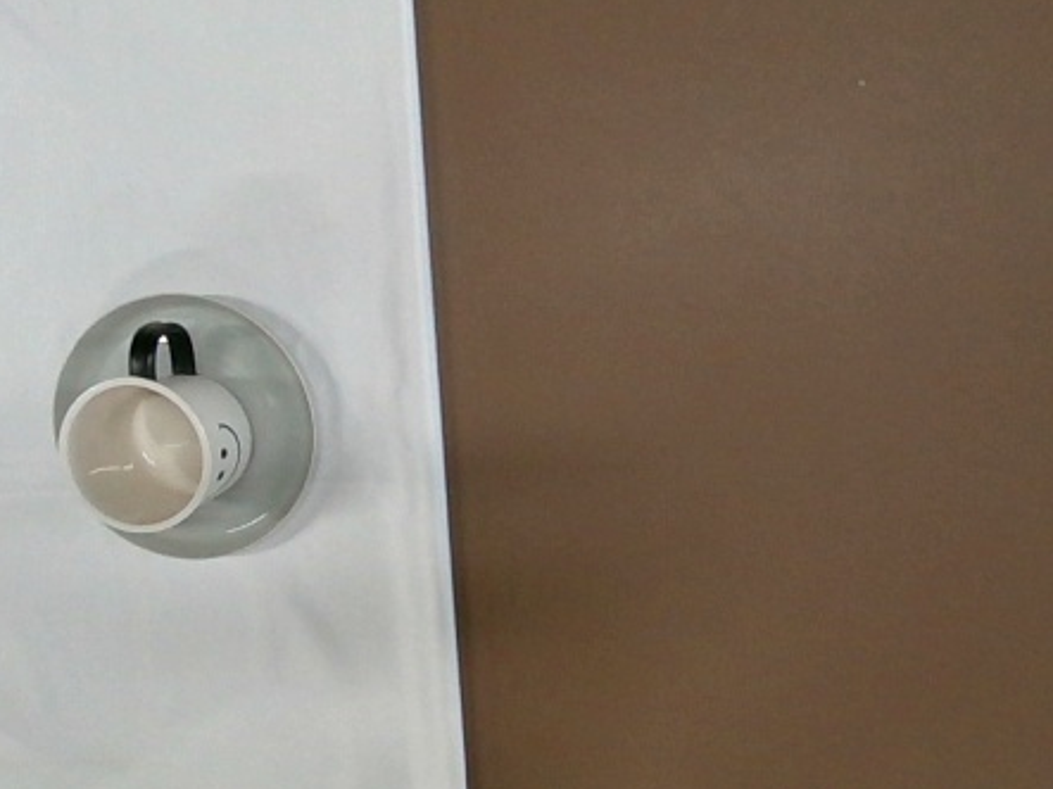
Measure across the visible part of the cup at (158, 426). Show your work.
Physical size ≈ 11.0 cm
Endpoints: (77, 486), (219, 382)
Size in the image = √((219 - 77)² + (486 - 382)²) = 176 px
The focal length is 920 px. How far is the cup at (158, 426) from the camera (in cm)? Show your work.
Distance = focal length · physical size / size in the image = 920 · 11.0 / 176 = 57.5 cm
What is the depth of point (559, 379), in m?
0.62
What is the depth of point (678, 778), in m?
0.67
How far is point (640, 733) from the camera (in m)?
0.66
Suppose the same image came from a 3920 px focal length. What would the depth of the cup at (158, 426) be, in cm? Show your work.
Distance = focal length · physical size / size in the image = 3920 · 11.0 / 176 = 245.0 cm
